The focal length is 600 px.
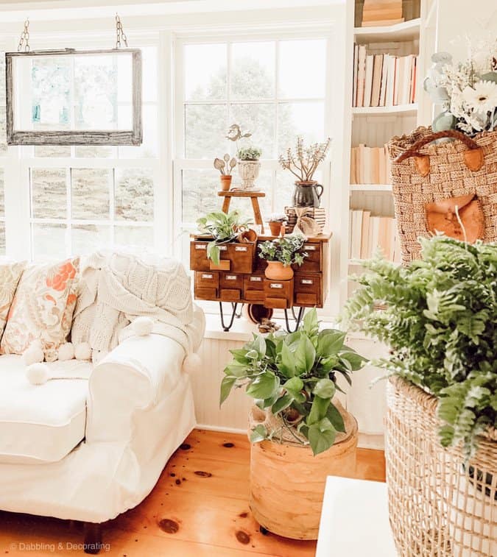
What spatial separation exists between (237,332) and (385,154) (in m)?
1.13

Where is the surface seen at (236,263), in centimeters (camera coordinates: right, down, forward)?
(-6, -7, 279)

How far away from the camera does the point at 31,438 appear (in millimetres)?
2053

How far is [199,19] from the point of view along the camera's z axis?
3197 mm

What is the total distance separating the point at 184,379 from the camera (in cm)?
281

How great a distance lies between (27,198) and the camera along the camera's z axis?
3586 mm

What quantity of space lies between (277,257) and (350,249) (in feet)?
1.38

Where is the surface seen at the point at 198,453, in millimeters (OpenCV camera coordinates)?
(-240, 838, 2859)

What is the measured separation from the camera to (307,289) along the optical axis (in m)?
2.78

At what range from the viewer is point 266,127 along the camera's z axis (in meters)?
3.24

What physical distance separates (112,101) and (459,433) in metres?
3.19

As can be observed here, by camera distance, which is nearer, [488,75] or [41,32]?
[488,75]

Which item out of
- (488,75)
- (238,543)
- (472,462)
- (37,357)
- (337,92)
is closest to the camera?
(472,462)

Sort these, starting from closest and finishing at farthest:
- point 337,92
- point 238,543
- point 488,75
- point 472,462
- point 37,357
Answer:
point 472,462
point 488,75
point 238,543
point 37,357
point 337,92

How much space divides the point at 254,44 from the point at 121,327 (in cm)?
168

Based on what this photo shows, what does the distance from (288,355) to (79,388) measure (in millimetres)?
823

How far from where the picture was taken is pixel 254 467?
2217 mm

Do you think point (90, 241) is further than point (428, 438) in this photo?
Yes

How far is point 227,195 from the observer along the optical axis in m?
2.99

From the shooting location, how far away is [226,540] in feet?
7.15

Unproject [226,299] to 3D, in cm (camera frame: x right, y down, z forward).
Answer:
(-11, 10, 286)

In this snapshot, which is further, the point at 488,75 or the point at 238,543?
the point at 238,543

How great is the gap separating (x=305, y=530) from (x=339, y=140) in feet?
6.27
